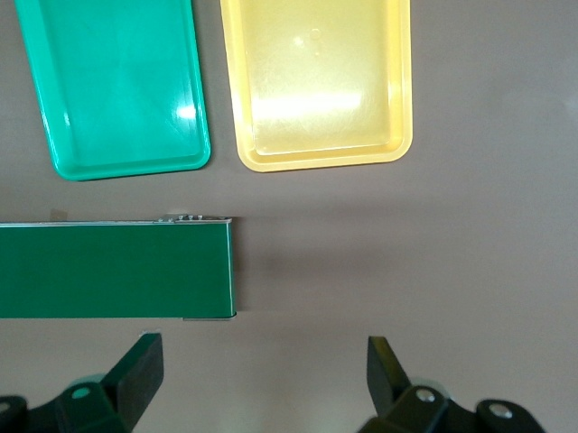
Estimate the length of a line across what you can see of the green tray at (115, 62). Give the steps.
Real size ~ 24.8 cm
Opposite edges: (37, 93), (198, 72)
Size in the image = sqrt((198 - 37)**2 + (93 - 72)**2) = 162 px
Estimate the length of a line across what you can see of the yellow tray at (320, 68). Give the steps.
Real size ~ 26.6 cm
Opposite edges: (230, 86), (410, 82)
Size in the image = sqrt((410 - 230)**2 + (86 - 82)**2) = 180 px
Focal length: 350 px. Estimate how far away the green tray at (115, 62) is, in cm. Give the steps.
Distance = focal length * real size / size in the image = 350 * 24.8 / 162 = 53.6 cm
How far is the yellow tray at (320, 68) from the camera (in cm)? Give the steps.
Distance = focal length * real size / size in the image = 350 * 26.6 / 180 = 51.7 cm
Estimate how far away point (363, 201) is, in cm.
56.9
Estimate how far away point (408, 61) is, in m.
0.506
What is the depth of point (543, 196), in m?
0.561
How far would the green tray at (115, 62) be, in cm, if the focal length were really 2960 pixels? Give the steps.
Distance = focal length * real size / size in the image = 2960 * 24.8 / 162 = 453.1 cm
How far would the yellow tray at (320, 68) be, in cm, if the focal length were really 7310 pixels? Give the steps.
Distance = focal length * real size / size in the image = 7310 * 26.6 / 180 = 1080.3 cm
